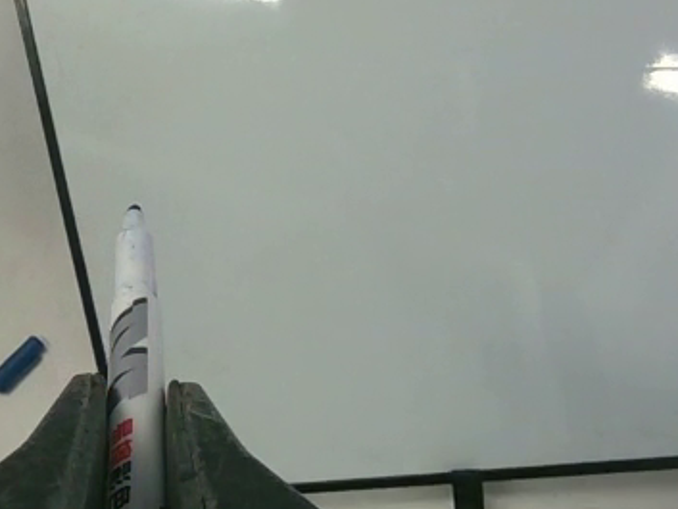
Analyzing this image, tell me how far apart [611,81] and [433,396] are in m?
0.151

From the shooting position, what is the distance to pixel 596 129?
36.8cm

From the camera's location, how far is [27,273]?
505 mm

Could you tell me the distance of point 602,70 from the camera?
363 millimetres

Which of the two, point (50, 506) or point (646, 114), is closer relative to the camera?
point (50, 506)

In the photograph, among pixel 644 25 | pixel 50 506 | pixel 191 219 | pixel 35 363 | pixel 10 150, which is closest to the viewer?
pixel 50 506

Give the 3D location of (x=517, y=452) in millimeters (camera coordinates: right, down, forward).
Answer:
(78, 90, 400)

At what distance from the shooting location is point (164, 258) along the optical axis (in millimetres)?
395

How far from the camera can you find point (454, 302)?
0.388m

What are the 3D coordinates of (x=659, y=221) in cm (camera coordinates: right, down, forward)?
(12.6, -1.3, 37.4)

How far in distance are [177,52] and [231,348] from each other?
14.1 centimetres

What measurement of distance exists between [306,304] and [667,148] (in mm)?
159

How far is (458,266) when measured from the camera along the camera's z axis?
384 mm

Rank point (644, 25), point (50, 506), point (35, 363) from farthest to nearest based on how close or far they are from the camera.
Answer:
point (35, 363), point (644, 25), point (50, 506)

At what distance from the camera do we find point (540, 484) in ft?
1.367

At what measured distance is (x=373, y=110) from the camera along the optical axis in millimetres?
373

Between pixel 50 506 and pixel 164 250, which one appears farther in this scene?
pixel 164 250

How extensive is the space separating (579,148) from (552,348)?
0.086m

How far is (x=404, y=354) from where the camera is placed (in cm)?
39.5

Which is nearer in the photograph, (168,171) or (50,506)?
(50,506)

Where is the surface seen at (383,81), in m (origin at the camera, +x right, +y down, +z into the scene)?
(0.017, -0.073, 0.370)

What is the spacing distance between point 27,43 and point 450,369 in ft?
0.815

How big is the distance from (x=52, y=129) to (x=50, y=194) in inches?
5.77
